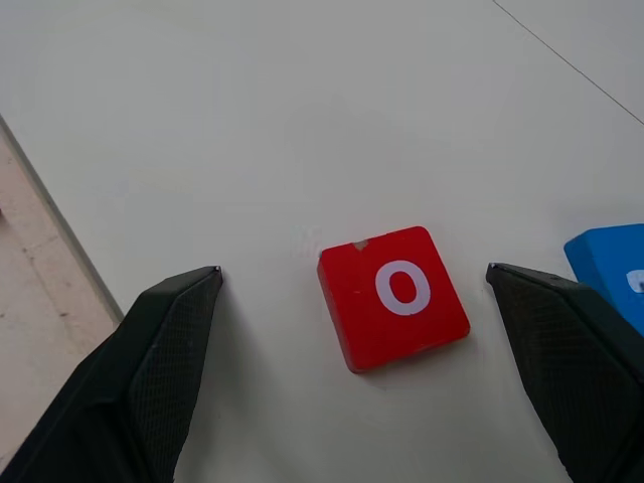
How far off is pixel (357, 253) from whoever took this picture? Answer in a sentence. That's 10.2 cm.
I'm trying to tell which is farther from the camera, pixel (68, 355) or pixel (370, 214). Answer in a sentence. It would be pixel (370, 214).
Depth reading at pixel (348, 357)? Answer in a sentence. Pixel (348, 357) sits about 9.6 cm away.
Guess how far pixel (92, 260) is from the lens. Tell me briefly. Estimated at 10.2 cm.
